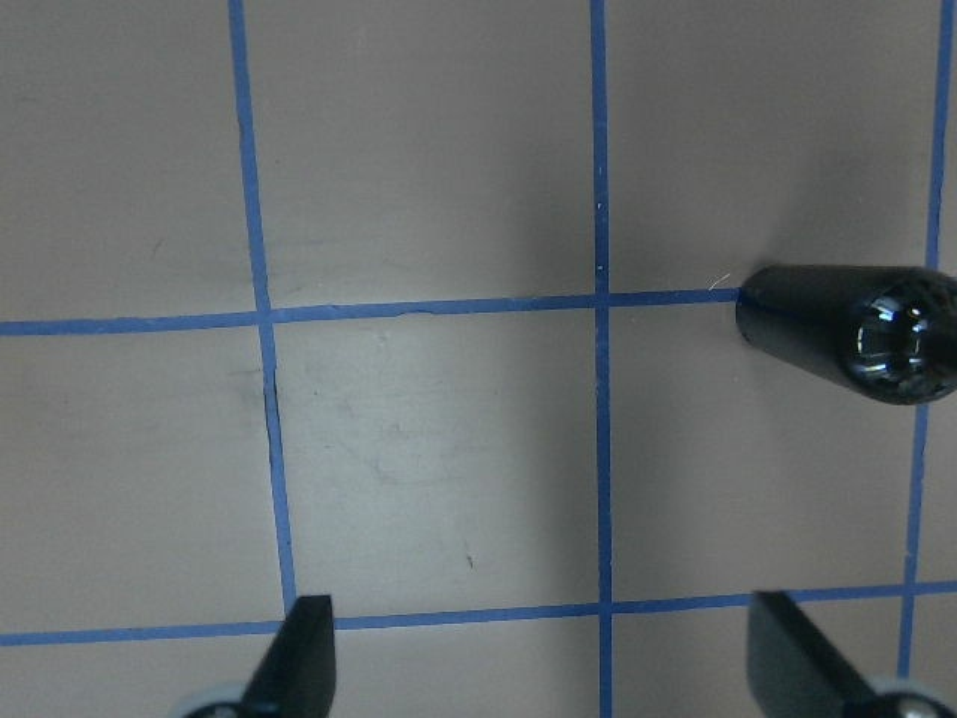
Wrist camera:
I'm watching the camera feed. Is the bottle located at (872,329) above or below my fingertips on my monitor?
In the image, the bottle located at (872,329) is above the fingertips.
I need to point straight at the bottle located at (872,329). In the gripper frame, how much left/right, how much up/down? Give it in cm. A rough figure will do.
Go 18 cm right and 5 cm up.
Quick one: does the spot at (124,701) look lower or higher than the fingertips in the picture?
In the picture, the spot at (124,701) appears lower than the fingertips.
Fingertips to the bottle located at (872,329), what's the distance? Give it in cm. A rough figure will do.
The bottle located at (872,329) is 27 cm away.
